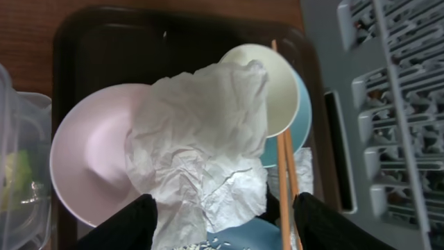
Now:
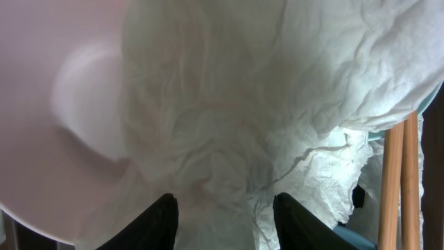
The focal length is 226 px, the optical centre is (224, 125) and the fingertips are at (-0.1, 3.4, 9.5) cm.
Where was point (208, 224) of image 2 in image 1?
[178, 214]
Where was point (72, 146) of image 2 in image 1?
[91, 180]
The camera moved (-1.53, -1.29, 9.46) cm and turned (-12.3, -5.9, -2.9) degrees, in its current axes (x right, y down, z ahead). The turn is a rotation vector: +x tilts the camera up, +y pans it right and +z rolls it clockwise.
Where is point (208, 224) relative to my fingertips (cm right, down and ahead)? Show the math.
Same point in image 1: (178, 214)
Lens distortion: small
Without the rotation = (178, 214) rotated by (12.3, 5.9, 2.9) degrees = (201, 159)
Shift in y = 159 − 224 = -65 px
Pixels from centre = 159 − 125 = 34 px
Depth = (focal length × move down − pixels from centre × move ahead) ÷ shift = (226 × (-1.29) − 34 × 9.46) ÷ (-65) = (-291.54 − 321.64) ÷ (-65) = -613.18 ÷ (-65) = 9.4 cm
Right of the camera = (x − centre x) × depth ÷ focal length = (208 − 224) × 9.4 ÷ 226 = -0.7 cm
Down from the camera = (y − centre y) × depth ÷ focal length = (224 − 125) × 9.4 ÷ 226 = 4.1 cm
Offset = (right, down, depth) − fingertips = (-0.7, 4.1, 9.4) − (-0.1, 3.4, 9.5) = (-0.6, 0.7, -0.1) cm
Would closing now pinch that exact spot? yes
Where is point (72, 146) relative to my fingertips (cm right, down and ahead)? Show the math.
Same point in image 1: (91, 180)
Lens distortion: small
Without the rotation = (91, 180) rotated by (12.3, 5.9, 2.9) degrees = (122, 123)
Shift in x = 122 − 72 = 50 px
Pixels from centre = 122 − 224 = -102 px
Depth = (focal length × move right − pixels from centre × move ahead) ÷ shift = (226 × (-1.53) − (-102) × 9.46) ÷ 50 = (-345.78 − (-964.92)) ÷ 50 = 619.14 ÷ 50 = 12.4 cm
Right of the camera = (x − centre x) × depth ÷ focal length = (72 − 224) × 12.4 ÷ 226 = -8.3 cm
Down from the camera = (y − centre y) × depth ÷ focal length = (146 − 125) × 12.4 ÷ 226 = 1.2 cm
Offset = (right, down, depth) − fingertips = (-8.3, 1.2, 12.4) − (-0.1, 3.4, 9.5) = (-8.2, -2.2, 2.9) cm
Would closing now pinch that exact spot? no
